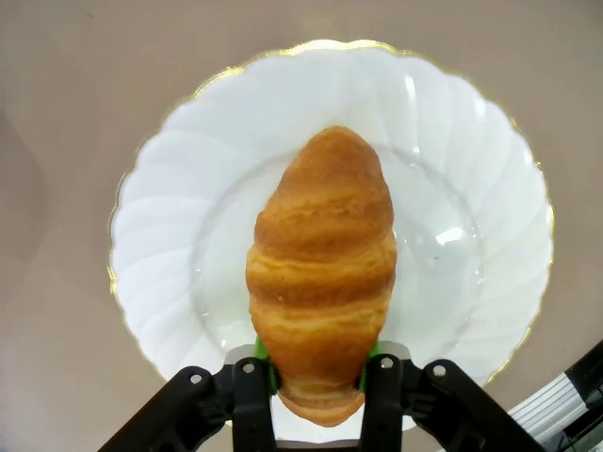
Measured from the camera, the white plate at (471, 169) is 127 mm away.
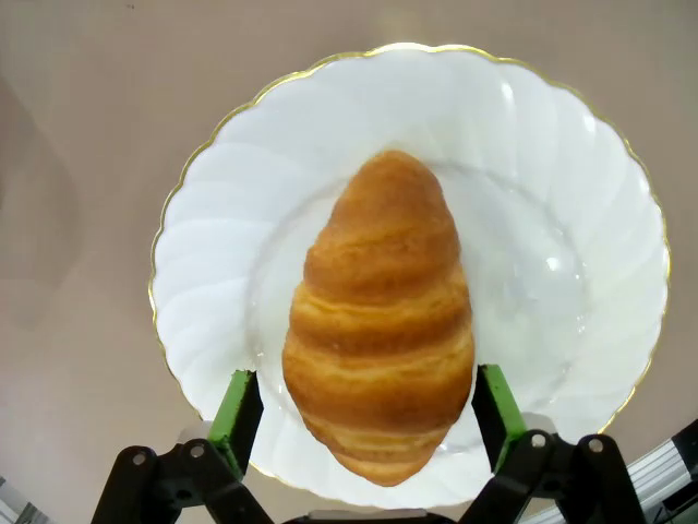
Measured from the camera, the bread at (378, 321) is 113 mm away.
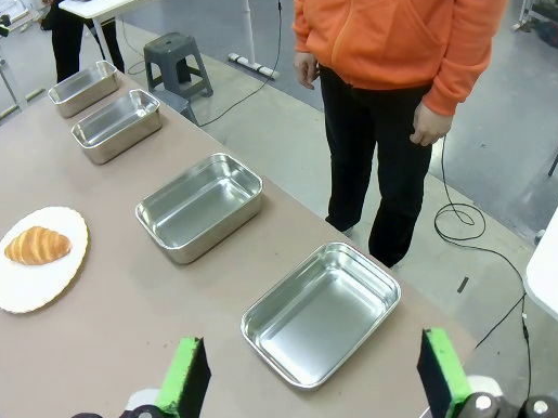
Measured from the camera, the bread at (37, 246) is 567 mm away.
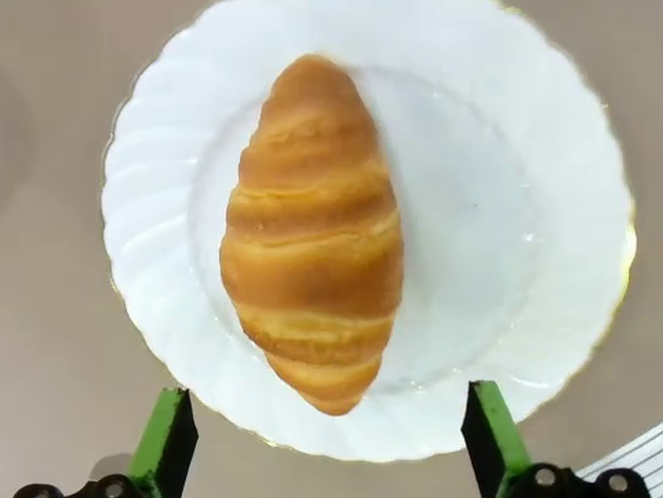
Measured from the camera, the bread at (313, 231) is 159 mm away.
